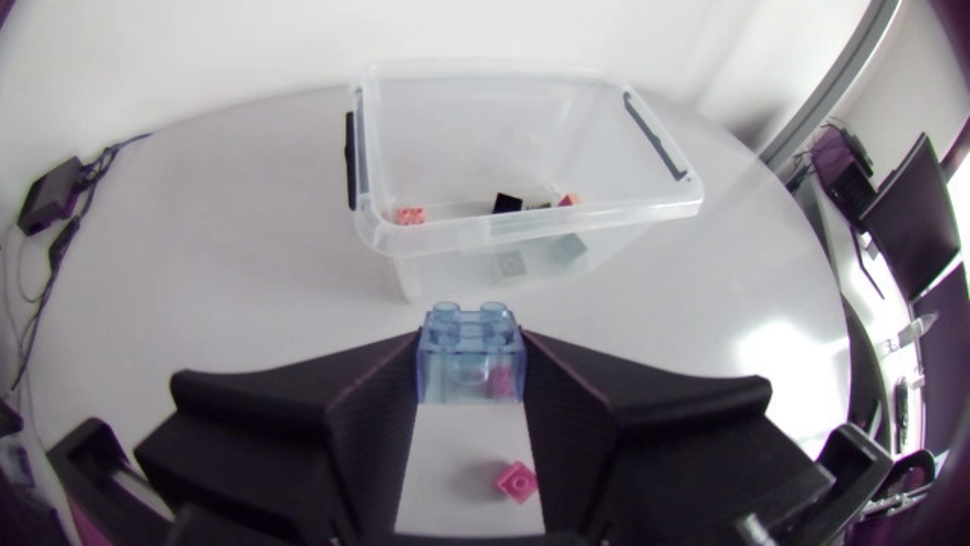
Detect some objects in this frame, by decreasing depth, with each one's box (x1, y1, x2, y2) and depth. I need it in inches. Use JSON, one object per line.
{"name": "clear plastic storage box", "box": [347, 61, 703, 299], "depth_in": 15.8}
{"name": "pink toy brick", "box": [396, 208, 424, 226], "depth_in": 14.5}
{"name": "pink toy brick", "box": [496, 461, 538, 504], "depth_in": 10.1}
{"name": "pink toy brick", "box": [490, 366, 515, 399], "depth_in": 3.8}

